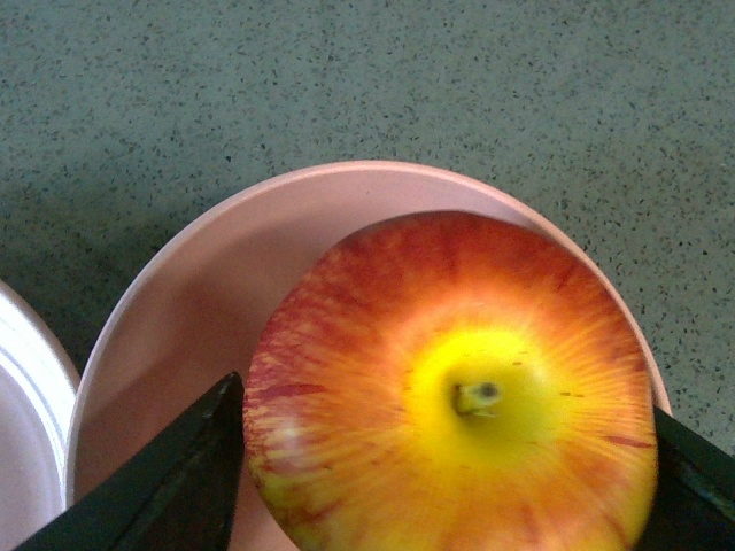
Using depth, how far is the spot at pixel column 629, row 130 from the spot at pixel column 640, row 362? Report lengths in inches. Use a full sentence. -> The Euclidean distance from the spot at pixel column 629, row 130 to the spot at pixel column 640, row 362 measures 6.8 in.
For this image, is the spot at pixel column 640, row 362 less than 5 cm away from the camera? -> No
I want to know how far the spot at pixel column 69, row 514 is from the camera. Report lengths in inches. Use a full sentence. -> The estimated depth of the spot at pixel column 69, row 514 from the camera is 2.4 in.
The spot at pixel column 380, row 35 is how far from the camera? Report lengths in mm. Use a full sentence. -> The depth of the spot at pixel column 380, row 35 is 208 mm.
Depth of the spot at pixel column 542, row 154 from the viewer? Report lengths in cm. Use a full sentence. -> The distance between the lens and the spot at pixel column 542, row 154 is 19.5 cm.
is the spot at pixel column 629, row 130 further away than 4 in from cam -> Yes
